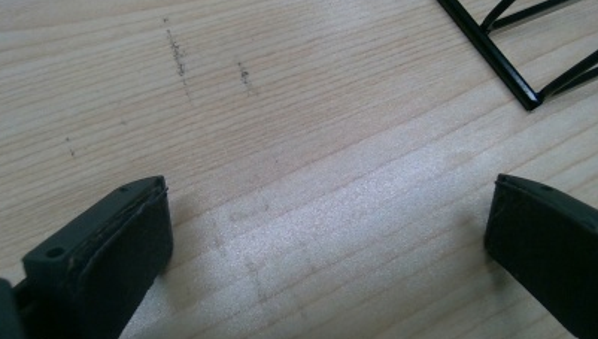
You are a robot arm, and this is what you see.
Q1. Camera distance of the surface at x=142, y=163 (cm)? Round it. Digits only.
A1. 11

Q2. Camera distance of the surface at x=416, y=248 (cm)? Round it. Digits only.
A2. 10

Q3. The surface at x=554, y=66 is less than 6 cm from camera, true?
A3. no

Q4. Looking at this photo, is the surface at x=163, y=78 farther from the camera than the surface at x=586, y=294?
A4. yes

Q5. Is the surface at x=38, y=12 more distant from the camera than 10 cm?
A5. yes

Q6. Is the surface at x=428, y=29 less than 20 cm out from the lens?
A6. yes

